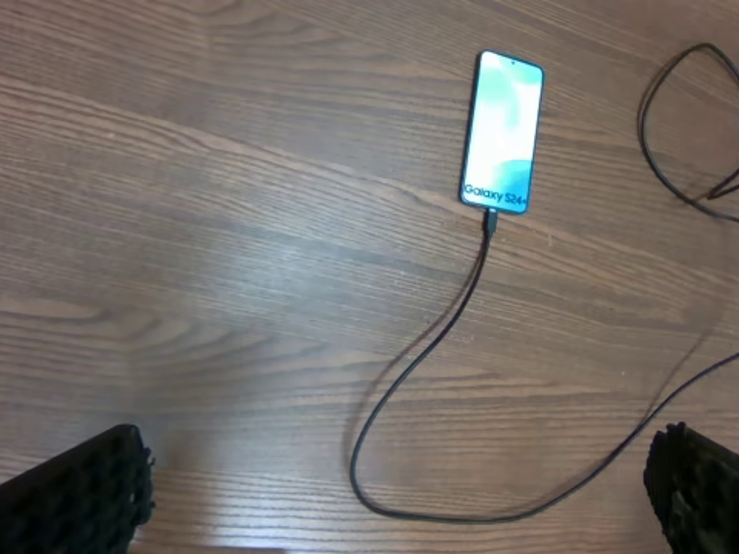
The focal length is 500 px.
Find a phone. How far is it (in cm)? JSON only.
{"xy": [508, 82], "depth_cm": 50.2}
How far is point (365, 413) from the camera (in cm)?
46.5
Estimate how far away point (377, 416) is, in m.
0.469
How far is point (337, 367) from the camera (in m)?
0.457
